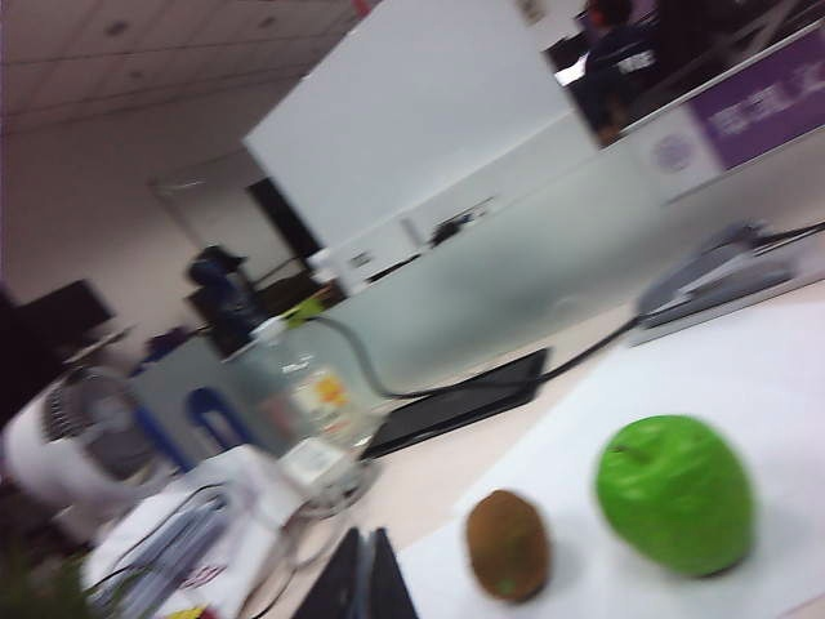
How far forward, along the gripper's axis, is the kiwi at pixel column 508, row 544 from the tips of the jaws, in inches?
6.7 in

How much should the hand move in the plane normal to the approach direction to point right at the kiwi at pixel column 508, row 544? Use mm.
59 mm right, then 229 mm down

